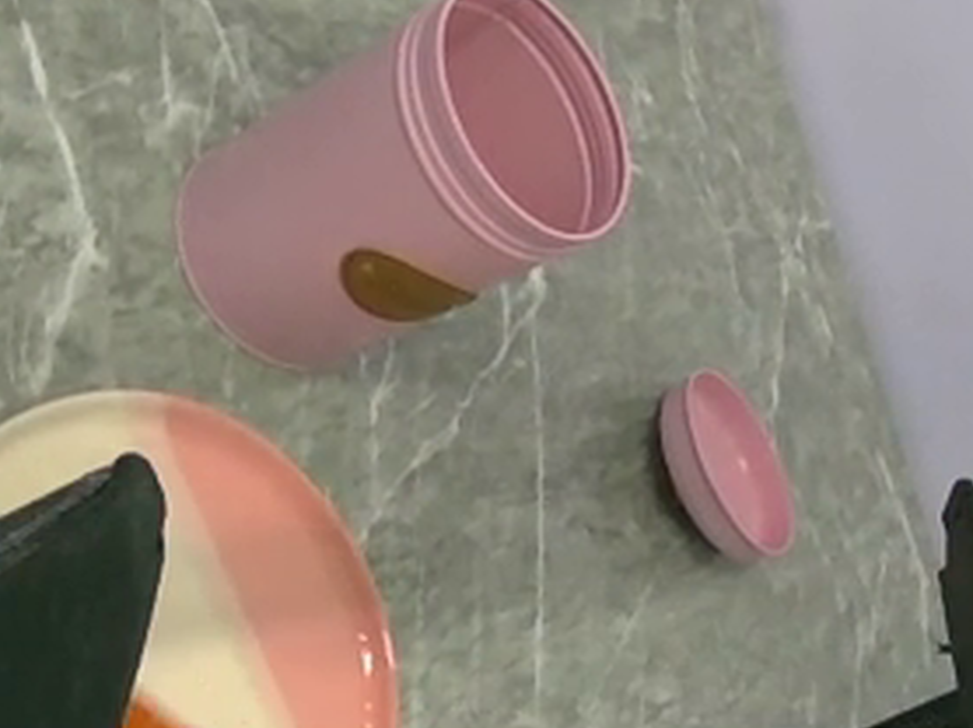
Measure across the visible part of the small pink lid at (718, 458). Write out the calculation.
Actual span ≈ 11.0 cm
Opposite edges: (689, 379), (758, 563)
Span in pixels = √((758 − 689)² + (563 − 379)²) = 197 px
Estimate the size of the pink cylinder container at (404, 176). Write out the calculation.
Actual span ≈ 18.5 cm
Opposite edges: (207, 306), (600, 70)
Span in pixels = √((600 − 207)² + (306 − 70)²) = 458 px
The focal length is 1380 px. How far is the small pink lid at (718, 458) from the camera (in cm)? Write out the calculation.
Distance from the camera = focal length × actual span / span in pixels = 1380 × 11.0 / 197 = 77.1 cm
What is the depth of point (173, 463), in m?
0.510
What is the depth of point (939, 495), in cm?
104.0
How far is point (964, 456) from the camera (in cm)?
103.0
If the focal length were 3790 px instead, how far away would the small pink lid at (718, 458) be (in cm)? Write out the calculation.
Distance from the camera = focal length × actual span / span in pixels = 3790 × 11.0 / 197 = 211.6 cm
